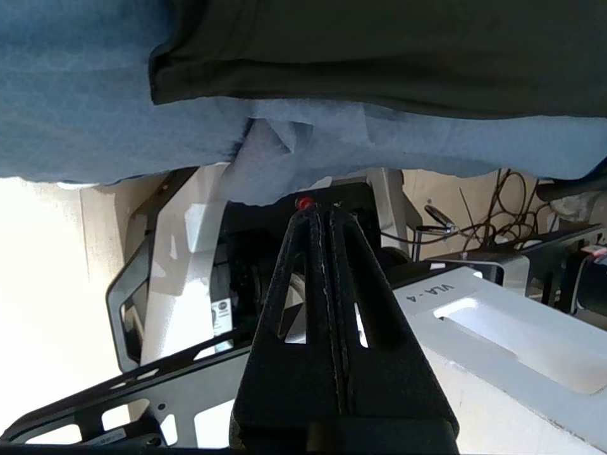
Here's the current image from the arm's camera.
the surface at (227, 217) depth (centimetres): 58
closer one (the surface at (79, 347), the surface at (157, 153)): surface at (157, 153)
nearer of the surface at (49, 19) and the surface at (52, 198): surface at (49, 19)
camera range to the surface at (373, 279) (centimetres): 10
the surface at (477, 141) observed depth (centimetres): 30
